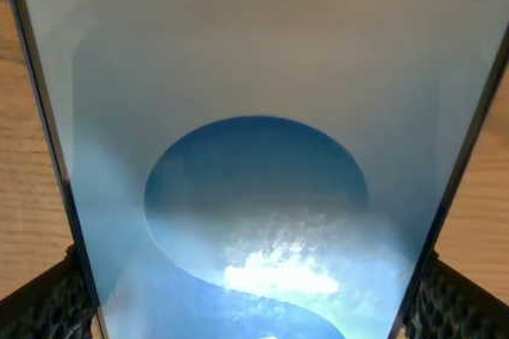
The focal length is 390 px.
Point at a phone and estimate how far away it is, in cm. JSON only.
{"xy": [268, 63], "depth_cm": 6.4}
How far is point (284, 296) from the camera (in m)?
0.089
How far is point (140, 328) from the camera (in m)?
0.095
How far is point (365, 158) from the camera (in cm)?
7.2
